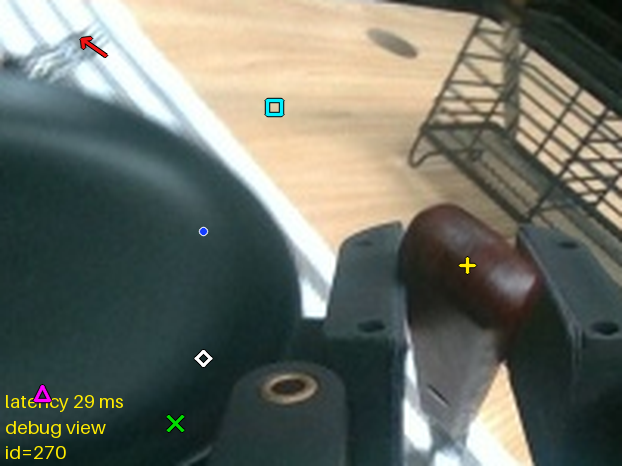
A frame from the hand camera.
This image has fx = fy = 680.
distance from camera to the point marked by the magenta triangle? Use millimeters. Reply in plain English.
About 223 millimeters.

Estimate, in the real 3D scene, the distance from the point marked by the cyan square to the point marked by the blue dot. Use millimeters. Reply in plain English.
roughly 163 millimeters

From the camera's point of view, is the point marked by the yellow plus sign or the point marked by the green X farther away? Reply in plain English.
The point marked by the green X is deeper.

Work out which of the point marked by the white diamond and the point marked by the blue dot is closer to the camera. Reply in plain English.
It's the point marked by the white diamond.

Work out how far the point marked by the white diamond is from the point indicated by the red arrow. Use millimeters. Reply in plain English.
Best guess: 248 millimeters.

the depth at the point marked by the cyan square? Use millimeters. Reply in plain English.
Close to 436 millimeters.

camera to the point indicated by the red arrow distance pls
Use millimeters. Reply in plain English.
414 millimeters or so.

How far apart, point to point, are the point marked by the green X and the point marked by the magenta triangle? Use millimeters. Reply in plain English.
It's about 43 millimeters.

